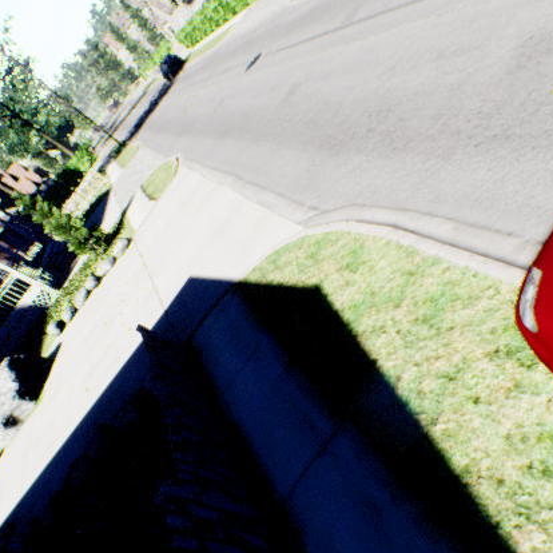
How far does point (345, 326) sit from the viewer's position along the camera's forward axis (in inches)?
196

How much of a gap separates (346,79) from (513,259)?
7344 millimetres

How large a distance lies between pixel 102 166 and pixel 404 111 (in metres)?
46.8

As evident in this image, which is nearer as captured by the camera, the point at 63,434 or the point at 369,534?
the point at 369,534

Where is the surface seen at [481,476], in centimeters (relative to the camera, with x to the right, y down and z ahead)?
(151, 147, 287)

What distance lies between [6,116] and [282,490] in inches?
2646

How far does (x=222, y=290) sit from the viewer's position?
27.2 feet

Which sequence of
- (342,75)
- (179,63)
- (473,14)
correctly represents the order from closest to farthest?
(473,14)
(342,75)
(179,63)

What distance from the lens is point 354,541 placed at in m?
3.35

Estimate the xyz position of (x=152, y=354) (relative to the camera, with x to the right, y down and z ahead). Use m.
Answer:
(-1.77, 1.18, 6.51)

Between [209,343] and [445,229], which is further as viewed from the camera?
[209,343]

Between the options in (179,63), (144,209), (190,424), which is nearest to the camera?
(190,424)

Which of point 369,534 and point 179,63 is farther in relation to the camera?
point 179,63

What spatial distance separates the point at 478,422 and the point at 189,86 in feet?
109

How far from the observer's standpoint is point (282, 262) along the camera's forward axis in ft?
23.1

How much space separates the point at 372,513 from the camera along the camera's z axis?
3.37m

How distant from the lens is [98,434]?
7947mm

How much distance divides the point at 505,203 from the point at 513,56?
8.82ft

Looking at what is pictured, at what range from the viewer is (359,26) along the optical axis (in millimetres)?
11344

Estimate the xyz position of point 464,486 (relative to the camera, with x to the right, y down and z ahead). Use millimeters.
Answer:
(1401, 1572, 2922)

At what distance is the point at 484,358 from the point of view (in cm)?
339

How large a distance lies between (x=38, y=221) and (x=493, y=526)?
1936 cm

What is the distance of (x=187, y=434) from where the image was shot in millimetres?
4863
